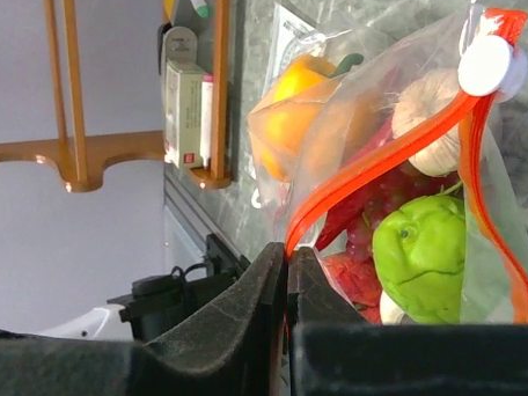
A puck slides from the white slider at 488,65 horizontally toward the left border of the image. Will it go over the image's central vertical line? yes
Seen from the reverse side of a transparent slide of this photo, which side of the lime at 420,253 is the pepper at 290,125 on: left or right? right
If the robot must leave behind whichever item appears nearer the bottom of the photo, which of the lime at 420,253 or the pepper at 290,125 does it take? the pepper
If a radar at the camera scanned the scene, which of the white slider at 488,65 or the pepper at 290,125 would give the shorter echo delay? the white slider
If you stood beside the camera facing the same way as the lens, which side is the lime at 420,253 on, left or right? right
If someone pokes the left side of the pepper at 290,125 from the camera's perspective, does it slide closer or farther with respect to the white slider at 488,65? closer
